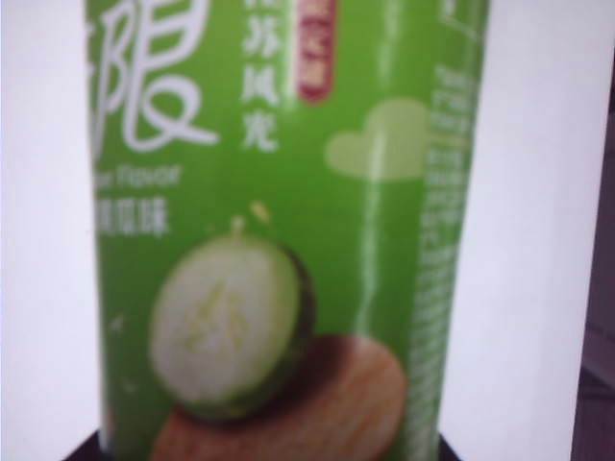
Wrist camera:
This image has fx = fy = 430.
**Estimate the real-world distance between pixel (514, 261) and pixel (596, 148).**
About 3.2 in

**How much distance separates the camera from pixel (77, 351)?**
About 10.0 in

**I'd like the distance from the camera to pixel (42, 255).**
About 10.0 in

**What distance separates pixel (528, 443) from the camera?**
About 10.1 in

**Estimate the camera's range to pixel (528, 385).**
About 10.1 in

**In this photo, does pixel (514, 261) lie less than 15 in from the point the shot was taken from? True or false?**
True

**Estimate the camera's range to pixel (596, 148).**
About 10.0 in

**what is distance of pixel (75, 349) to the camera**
About 10.0 in

